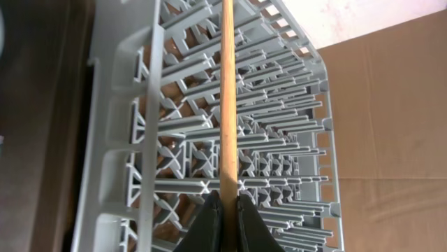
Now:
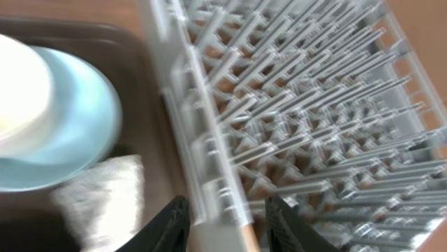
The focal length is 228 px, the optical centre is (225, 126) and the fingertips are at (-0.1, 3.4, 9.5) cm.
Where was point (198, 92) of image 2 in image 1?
[144, 86]
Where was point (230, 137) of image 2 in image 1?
[158, 153]
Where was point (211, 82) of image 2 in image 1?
[162, 80]
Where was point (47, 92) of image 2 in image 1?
out of view
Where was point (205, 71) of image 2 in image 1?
[162, 65]
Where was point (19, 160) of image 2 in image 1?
out of view
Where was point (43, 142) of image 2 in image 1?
out of view
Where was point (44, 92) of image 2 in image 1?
out of view
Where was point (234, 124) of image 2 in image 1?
[165, 138]
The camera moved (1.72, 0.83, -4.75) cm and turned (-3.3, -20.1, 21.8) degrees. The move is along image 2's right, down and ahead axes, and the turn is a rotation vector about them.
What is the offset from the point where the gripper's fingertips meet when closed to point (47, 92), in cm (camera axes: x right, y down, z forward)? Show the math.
Same point in image 1: out of view, so can't triangulate
Estimated depth ≈ 14.6 cm
Right of the camera ≈ -11.6 cm
Down from the camera ≈ -2.2 cm
Offset = (right, down, depth) - fingertips = (-11.6, -2.2, 14.6) - (-0.1, 3.4, 9.5) = (-11.5, -5.6, 5.1) cm
Between the fingers? no
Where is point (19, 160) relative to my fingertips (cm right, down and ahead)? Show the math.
Same point in image 1: out of view, so can't triangulate
Estimated depth ≈ 19.3 cm
Right of the camera ≈ -17.7 cm
Down from the camera ≈ 2.9 cm
Offset = (right, down, depth) - fingertips = (-17.7, 2.9, 19.3) - (-0.1, 3.4, 9.5) = (-17.6, -0.5, 9.8) cm
Between the fingers? no
